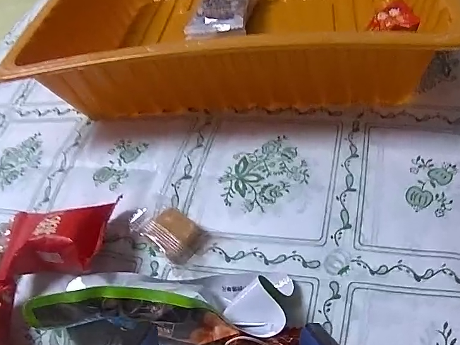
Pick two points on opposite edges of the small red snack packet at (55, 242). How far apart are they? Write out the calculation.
Real size ~ 3.1 cm
Opposite edges: (52, 211), (59, 272)
Apparent size = sqrt((59 - 52)**2 + (272 - 211)**2) = 61 px
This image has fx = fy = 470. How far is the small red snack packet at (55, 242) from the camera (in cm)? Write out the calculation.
Distance from the camera = focal length * real size / apparent size = 470 * 3.1 / 61 = 23.9 cm
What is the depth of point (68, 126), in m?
0.313
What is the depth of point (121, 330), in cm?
21.1
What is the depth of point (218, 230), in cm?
23.4
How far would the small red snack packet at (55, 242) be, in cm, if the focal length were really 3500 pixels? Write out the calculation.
Distance from the camera = focal length * real size / apparent size = 3500 * 3.1 / 61 = 177.9 cm
